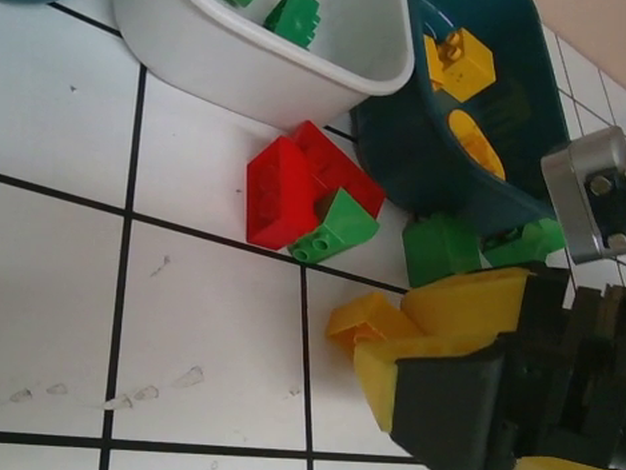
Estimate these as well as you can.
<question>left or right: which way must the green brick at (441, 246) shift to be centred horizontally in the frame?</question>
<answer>Left</answer>
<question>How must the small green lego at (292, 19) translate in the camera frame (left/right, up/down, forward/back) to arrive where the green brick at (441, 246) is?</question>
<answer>3.6 inches right, then 4.9 inches down, then 0.9 inches forward</answer>
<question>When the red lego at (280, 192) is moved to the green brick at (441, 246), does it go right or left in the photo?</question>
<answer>Right</answer>
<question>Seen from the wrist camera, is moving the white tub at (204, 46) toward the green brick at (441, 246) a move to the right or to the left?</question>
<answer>Right</answer>
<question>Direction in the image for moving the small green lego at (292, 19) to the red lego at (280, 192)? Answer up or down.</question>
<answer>Down</answer>
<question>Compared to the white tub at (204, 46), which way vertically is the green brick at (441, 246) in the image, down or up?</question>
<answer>Down</answer>
